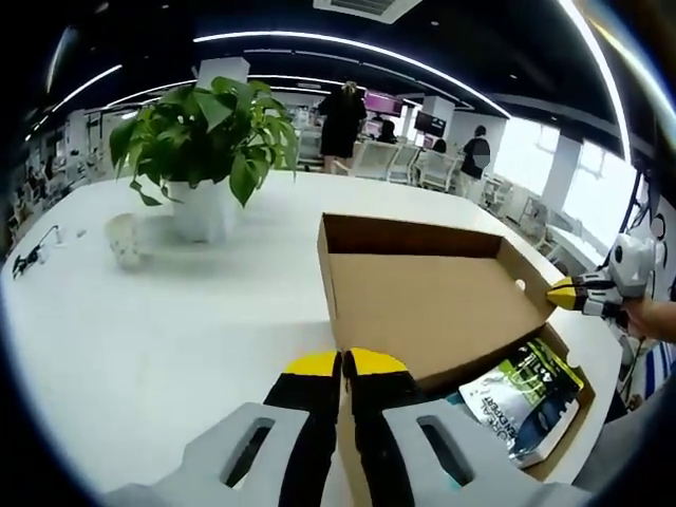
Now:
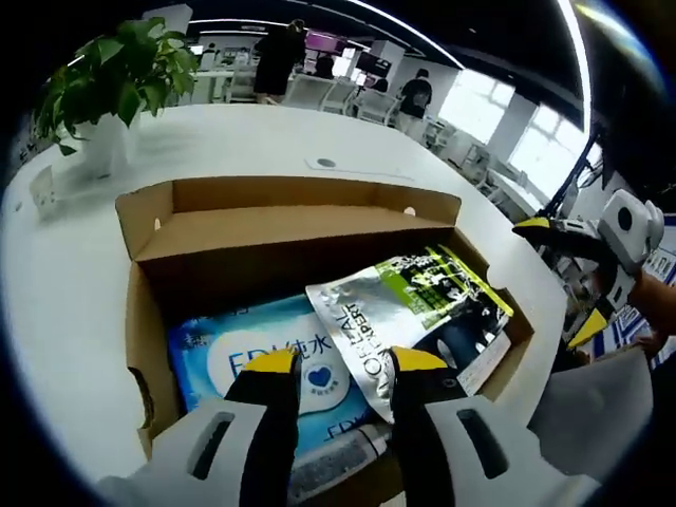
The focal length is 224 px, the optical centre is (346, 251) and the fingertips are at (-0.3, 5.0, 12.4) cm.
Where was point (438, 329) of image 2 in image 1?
[539, 405]
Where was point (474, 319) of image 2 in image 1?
[560, 394]
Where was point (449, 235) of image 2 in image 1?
[542, 329]
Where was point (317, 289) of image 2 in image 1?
[465, 387]
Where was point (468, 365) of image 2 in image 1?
[553, 427]
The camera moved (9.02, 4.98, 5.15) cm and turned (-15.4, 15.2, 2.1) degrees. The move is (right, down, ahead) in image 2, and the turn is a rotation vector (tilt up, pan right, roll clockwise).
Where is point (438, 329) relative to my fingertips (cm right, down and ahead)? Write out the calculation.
Same point in image 1: (539, 405)
Lens distortion: too large to triangulate
Depth ≈ 15.1 cm
Right of the camera ≈ 7.0 cm
Down from the camera ≈ 5.9 cm
Offset = (right, down, depth) - fingertips = (7.0, 5.9, 15.1) - (-0.3, 5.0, 12.4) = (7.3, 0.9, 2.7) cm
Between the fingers? no
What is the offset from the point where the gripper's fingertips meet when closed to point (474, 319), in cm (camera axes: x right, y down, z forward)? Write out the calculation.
Same point in image 1: (560, 394)
Lens distortion: too large to triangulate
Depth ≈ 16.0 cm
Right of the camera ≈ 10.9 cm
Down from the camera ≈ 5.8 cm
Offset = (right, down, depth) - fingertips = (10.9, 5.8, 16.0) - (-0.3, 5.0, 12.4) = (11.2, 0.8, 3.6) cm
Between the fingers? no
